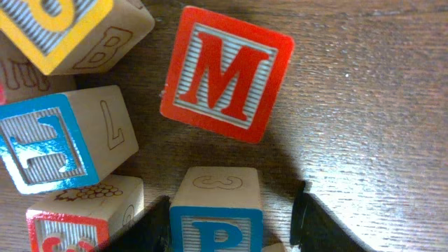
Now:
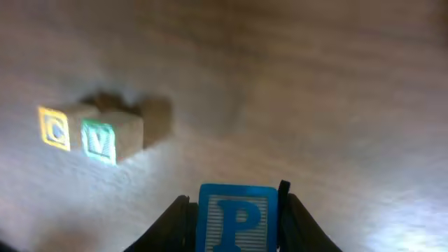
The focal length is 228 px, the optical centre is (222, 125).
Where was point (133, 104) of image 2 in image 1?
out of view
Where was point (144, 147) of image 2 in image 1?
out of view
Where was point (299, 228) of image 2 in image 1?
on the gripper
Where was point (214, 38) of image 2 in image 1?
out of view
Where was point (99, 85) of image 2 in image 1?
out of view
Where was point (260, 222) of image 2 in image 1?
moved
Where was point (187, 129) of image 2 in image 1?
out of view
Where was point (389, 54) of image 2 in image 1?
out of view
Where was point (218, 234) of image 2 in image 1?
moved
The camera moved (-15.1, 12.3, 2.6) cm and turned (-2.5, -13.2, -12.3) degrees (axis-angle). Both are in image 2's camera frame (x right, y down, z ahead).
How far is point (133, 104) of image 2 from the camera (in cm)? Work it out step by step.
Same point in image 1: out of view, so can't triangulate
Estimated depth ≈ 19.0 cm
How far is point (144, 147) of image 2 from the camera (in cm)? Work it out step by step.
Same point in image 1: out of view, so can't triangulate
Estimated depth ≈ 19.8 cm
